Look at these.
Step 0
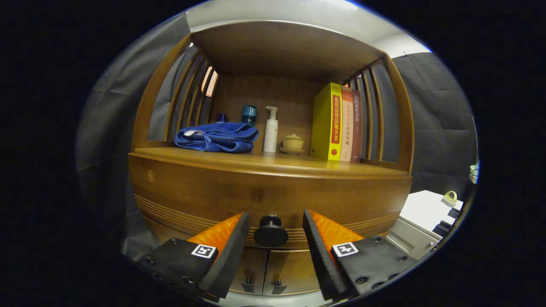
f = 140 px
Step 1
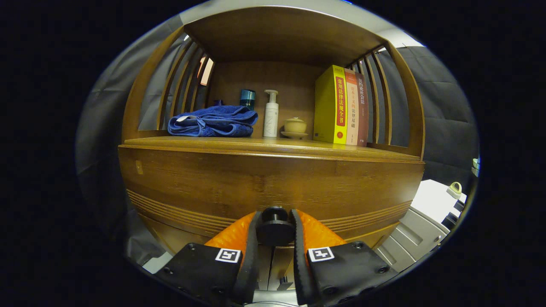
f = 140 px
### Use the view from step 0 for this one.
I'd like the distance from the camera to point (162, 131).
82.4 cm

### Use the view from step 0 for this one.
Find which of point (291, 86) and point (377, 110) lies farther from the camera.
point (291, 86)

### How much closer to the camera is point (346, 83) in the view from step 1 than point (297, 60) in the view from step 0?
7.0 cm

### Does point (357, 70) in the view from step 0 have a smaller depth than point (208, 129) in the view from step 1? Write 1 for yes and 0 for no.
0

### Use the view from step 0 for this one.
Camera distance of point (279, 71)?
53.4 cm

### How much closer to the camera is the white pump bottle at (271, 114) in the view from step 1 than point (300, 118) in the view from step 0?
10.1 cm

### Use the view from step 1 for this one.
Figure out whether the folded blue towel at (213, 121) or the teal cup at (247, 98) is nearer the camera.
the folded blue towel

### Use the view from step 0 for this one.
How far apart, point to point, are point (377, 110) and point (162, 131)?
133.2 cm

